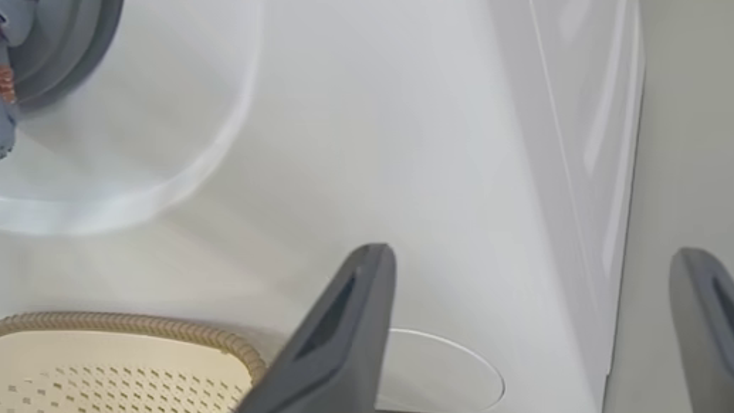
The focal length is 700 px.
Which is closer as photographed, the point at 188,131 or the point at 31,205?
the point at 188,131

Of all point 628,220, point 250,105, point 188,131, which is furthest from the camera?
point 628,220

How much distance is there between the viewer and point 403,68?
0.862ft

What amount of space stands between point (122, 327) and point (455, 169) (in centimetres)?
29.7

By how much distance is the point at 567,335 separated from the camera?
14.31 inches

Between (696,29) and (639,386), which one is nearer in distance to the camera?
(639,386)

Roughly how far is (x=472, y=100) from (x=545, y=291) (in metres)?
0.123

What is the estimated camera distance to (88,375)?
0.555m

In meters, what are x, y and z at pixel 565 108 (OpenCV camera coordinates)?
(0.099, -0.049, 0.334)

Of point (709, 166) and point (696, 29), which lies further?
point (696, 29)

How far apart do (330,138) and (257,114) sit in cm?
3.2

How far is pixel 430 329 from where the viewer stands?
0.400 meters

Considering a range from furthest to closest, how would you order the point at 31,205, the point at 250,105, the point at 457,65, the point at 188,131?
the point at 31,205 → the point at 188,131 → the point at 250,105 → the point at 457,65

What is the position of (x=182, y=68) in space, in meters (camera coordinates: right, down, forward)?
(-0.082, -0.063, 0.332)

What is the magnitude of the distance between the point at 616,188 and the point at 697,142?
0.163 m

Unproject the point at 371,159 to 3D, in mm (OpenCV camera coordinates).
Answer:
(3, -21, 308)

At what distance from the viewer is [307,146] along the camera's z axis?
31.4 centimetres

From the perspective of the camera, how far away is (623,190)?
20.26 inches

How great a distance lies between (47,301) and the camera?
20.66 inches

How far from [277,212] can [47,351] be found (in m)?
0.277

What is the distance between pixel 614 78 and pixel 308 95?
27.4 centimetres

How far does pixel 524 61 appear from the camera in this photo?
0.878 ft

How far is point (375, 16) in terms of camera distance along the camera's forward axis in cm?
24.9
